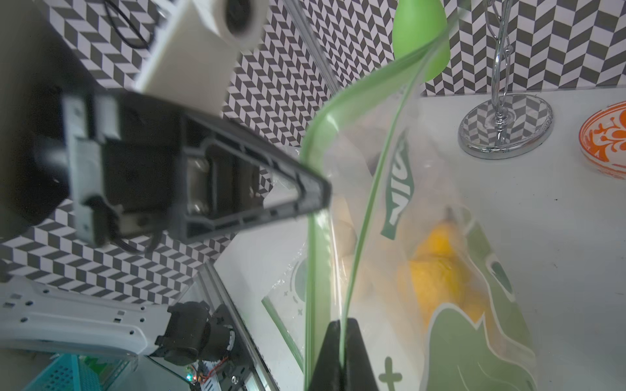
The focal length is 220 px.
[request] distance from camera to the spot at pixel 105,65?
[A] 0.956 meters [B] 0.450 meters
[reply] [B] 0.450 meters
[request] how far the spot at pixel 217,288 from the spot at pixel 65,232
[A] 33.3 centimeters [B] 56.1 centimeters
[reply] [A] 33.3 centimeters
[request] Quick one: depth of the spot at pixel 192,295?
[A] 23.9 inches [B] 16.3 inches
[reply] [A] 23.9 inches
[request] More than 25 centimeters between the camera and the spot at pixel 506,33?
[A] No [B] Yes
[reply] [B] Yes
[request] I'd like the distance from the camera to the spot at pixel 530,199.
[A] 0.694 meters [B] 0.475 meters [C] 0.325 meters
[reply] [C] 0.325 meters
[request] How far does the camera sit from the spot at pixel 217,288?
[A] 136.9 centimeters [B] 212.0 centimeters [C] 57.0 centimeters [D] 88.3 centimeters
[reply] [C] 57.0 centimeters
